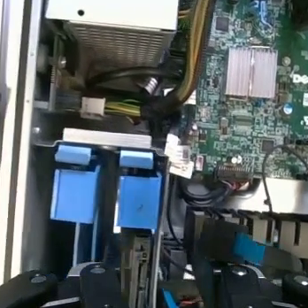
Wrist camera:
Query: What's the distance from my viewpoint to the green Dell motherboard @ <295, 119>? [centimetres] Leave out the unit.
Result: 32.0
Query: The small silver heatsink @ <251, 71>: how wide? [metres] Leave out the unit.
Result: 0.044
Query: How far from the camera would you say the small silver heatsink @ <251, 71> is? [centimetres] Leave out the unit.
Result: 30.8
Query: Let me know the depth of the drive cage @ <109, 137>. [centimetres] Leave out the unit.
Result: 17.7
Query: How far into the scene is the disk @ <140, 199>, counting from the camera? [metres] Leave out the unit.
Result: 0.178
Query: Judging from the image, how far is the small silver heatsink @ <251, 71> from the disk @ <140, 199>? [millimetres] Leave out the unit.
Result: 187
